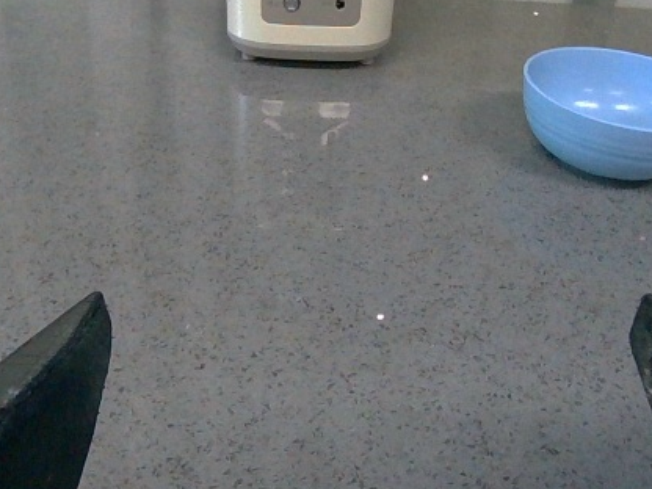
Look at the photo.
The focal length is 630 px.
Input: Does the TCP fall short of the blue bowl at (646,96) after 17 cm along its heading? Answer yes or no.
Output: yes
Input: Left or right: where is the blue bowl at (646,96) relative to the jaws? Tell me briefly.
Output: Right, judging by the image.
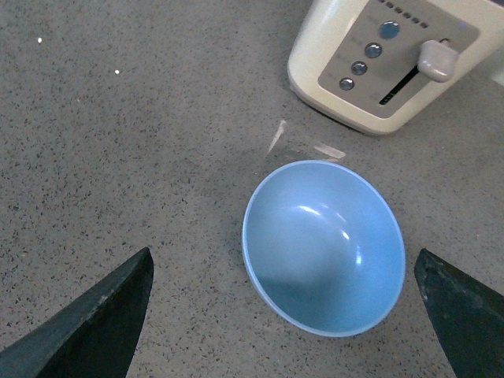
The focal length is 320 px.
Input: Does the TCP fall short of the blue bowl at (324,257) after 30 cm along its heading? Answer yes or no.
Output: no
Input: Left or right: where is the blue bowl at (324,257) relative to the jaws? Tell me briefly.
Output: Right, judging by the image.
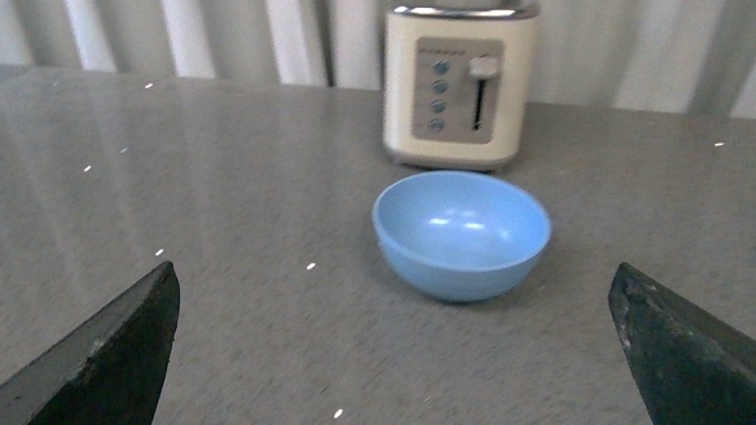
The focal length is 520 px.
Input: Does the TCP fall short of the blue bowl at (464,236) after 50 cm along its heading? Answer yes or no.
Output: no
Input: Left or right: where is the blue bowl at (464,236) relative to the jaws? Tell me briefly.
Output: Right, judging by the image.
